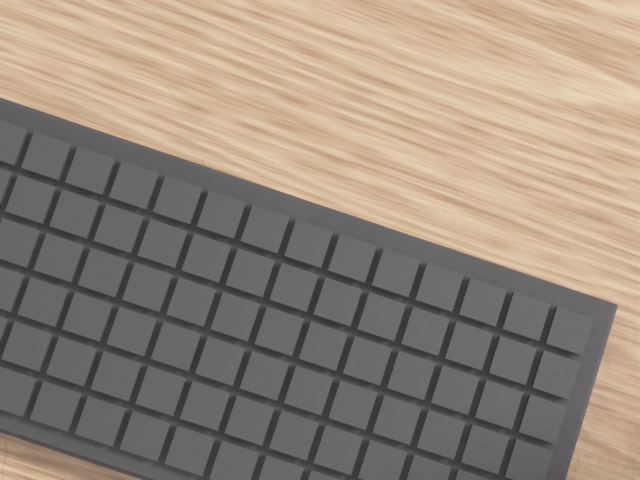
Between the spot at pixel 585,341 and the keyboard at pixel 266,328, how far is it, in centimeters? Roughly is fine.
About 13 centimeters, straight-line.
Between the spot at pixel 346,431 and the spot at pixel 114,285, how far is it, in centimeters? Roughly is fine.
About 11 centimeters, straight-line.
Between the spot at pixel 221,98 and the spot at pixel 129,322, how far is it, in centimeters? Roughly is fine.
About 10 centimeters, straight-line.
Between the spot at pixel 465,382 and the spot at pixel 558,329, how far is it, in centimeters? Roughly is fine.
About 4 centimeters, straight-line.
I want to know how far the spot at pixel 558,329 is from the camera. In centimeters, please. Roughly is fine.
The spot at pixel 558,329 sits about 44 centimeters away.
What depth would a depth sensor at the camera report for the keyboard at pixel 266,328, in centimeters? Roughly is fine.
The camera is 44 centimeters from the keyboard at pixel 266,328.
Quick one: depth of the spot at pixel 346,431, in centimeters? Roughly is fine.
The camera is 44 centimeters from the spot at pixel 346,431.
